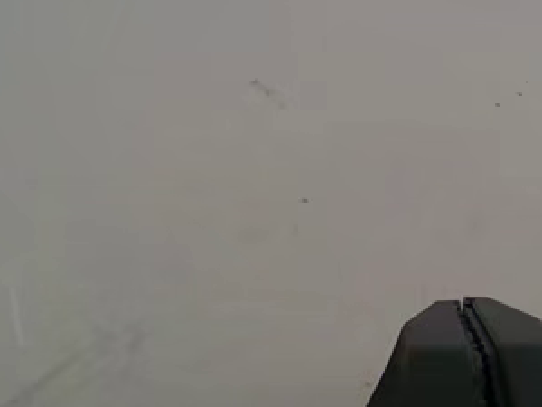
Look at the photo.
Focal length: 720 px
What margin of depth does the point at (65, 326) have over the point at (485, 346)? 7.5 cm.
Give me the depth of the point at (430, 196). 19.4 cm.
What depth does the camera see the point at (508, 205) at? 19.5 cm.
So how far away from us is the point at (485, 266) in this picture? 17.4 cm.
